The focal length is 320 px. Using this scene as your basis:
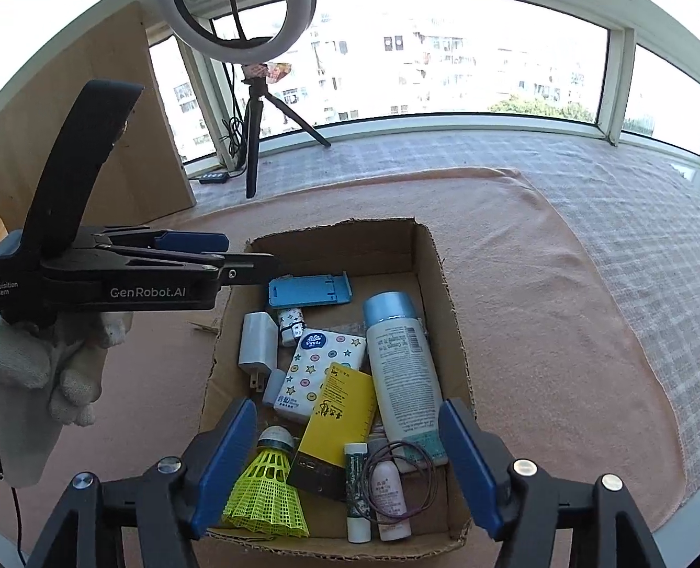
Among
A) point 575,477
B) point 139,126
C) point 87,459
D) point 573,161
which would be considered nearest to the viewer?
point 575,477

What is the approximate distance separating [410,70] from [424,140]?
15.6 centimetres

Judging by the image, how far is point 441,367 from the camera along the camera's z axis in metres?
0.229

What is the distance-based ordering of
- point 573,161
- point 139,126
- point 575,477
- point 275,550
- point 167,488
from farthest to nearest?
1. point 573,161
2. point 139,126
3. point 575,477
4. point 275,550
5. point 167,488

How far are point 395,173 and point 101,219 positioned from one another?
0.558 meters

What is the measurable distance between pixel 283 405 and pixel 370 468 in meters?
0.077

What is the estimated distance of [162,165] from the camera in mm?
456

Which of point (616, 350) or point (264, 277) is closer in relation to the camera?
point (264, 277)

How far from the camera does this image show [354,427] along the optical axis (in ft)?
0.686

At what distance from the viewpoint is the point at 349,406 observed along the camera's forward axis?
0.214m

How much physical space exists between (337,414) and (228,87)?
57.4cm

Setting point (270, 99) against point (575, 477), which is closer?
point (575, 477)

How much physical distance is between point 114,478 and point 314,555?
9.31 inches

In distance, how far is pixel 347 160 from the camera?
527mm

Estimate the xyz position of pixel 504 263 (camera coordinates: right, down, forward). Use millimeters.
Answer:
(169, -26, 325)

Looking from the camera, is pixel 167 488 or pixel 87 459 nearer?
pixel 167 488

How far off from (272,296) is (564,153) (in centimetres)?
61.4

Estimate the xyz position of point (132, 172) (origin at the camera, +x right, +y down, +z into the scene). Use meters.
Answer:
(-0.377, -0.207, 0.450)

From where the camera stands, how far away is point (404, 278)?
0.320 metres

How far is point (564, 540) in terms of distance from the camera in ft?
0.459

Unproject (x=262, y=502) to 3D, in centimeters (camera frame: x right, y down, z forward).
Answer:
(-5.1, 12.6, 15.1)

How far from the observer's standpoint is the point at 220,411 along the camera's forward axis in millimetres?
205

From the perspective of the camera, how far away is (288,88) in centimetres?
54.1
